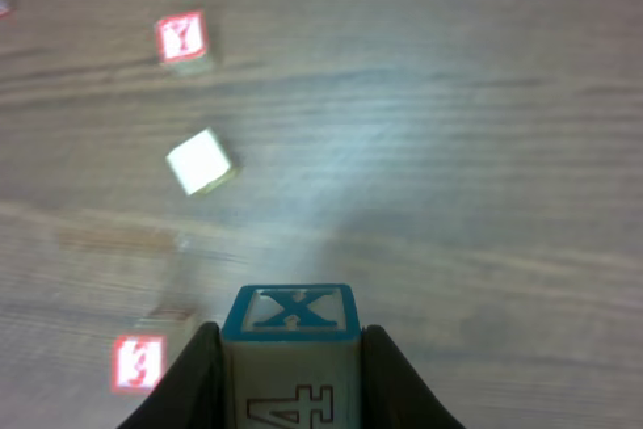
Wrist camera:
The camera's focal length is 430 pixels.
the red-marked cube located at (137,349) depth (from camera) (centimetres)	24.7
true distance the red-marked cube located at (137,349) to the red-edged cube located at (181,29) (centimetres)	20.3
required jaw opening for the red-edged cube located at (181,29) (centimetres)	3.3
